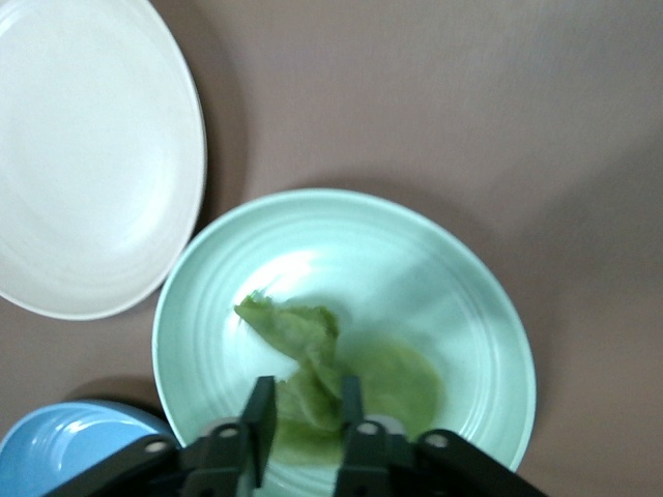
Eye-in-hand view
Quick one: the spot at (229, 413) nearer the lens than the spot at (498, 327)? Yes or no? no
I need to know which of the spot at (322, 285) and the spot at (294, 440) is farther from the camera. the spot at (322, 285)
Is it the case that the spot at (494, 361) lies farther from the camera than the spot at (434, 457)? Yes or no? yes
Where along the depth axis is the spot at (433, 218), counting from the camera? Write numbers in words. nineteen centimetres
